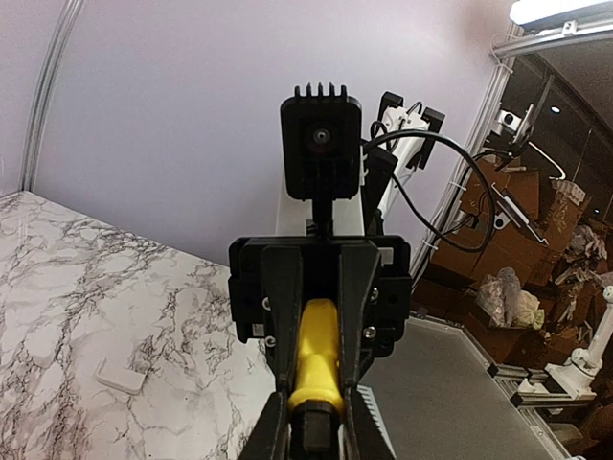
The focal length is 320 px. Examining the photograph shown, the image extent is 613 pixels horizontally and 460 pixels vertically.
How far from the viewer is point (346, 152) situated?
14.5cm

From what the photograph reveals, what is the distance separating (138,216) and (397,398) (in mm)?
656

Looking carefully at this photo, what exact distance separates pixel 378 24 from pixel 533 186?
7.659 feet

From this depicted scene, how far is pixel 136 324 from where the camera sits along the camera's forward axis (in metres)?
0.405

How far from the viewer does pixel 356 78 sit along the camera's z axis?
63.2 cm

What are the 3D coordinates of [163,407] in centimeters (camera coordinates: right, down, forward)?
(-16.6, 19.0, 30.1)

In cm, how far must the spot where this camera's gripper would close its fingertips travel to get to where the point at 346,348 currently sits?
2.2

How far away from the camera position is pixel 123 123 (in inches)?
23.95

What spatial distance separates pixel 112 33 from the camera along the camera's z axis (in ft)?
1.766

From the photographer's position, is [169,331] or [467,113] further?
[467,113]

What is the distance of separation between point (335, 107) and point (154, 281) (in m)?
0.502

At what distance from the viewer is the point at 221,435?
302 millimetres

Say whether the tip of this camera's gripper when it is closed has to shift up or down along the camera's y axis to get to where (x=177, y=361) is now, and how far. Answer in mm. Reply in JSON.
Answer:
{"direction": "down", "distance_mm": 110}

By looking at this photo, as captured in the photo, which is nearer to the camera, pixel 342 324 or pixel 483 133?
pixel 342 324

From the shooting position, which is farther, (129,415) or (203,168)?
(203,168)

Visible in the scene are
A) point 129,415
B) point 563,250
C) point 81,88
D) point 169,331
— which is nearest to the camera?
point 129,415

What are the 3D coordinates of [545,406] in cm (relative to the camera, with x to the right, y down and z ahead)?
(55.9, 40.7, 56.5)

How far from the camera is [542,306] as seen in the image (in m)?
2.522

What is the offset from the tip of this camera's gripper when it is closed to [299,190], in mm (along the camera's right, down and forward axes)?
(-7, -75, 61)

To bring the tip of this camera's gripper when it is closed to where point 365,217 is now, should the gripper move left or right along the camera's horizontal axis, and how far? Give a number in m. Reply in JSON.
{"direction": "right", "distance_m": 0.037}

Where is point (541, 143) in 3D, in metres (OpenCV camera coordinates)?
(2.132, -0.871, 2.414)

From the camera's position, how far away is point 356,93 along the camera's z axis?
2.107ft

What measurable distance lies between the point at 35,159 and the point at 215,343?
665 millimetres

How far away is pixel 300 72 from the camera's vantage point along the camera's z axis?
62.0 centimetres

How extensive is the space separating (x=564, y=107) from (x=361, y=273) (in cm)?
353.9

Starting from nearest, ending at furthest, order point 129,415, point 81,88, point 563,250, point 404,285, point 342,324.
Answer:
1. point 342,324
2. point 404,285
3. point 129,415
4. point 81,88
5. point 563,250

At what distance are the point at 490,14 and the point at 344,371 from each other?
0.888 meters
